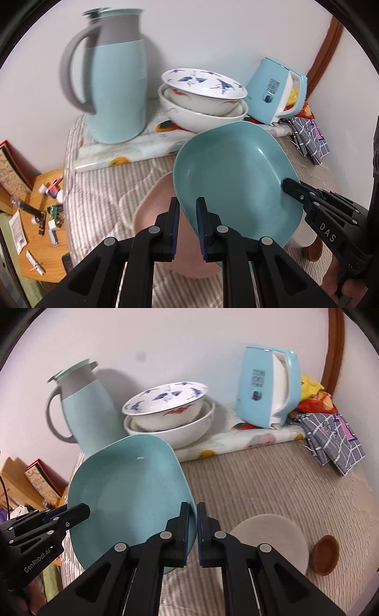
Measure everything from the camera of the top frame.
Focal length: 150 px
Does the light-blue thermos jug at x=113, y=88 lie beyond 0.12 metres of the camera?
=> Yes.
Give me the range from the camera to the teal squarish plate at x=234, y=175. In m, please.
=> ~0.153 metres.
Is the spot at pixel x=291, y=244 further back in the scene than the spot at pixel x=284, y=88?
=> No.
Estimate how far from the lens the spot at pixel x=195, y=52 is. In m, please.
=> ~0.283 metres.
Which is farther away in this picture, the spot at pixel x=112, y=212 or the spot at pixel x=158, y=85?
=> The spot at pixel x=158, y=85.
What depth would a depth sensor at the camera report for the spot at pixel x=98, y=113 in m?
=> ~0.192 metres.
